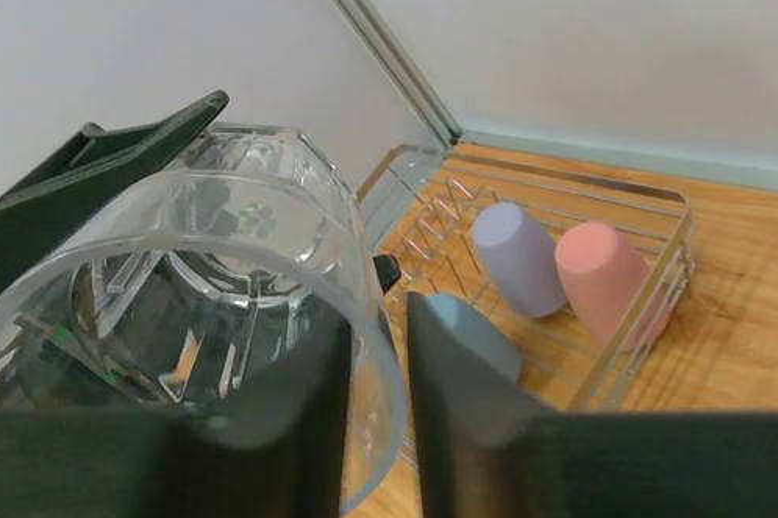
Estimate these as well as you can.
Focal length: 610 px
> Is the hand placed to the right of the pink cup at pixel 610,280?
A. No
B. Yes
A
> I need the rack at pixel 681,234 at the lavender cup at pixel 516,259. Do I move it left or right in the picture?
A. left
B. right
A
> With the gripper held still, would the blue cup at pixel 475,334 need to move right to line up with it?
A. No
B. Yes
A
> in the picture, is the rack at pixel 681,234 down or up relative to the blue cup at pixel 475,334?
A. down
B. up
B
